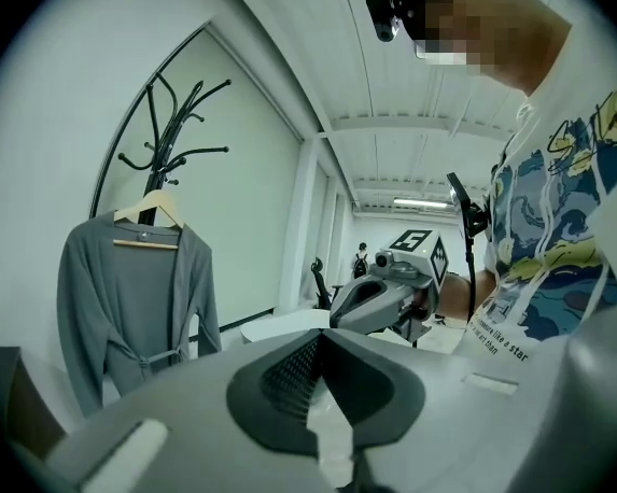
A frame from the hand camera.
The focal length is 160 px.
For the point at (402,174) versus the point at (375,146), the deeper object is the point at (402,174).
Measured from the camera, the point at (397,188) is 2.70m away.
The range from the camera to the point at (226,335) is 1.08m.
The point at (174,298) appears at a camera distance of 0.40m.
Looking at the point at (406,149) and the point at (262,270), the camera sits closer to the point at (262,270).
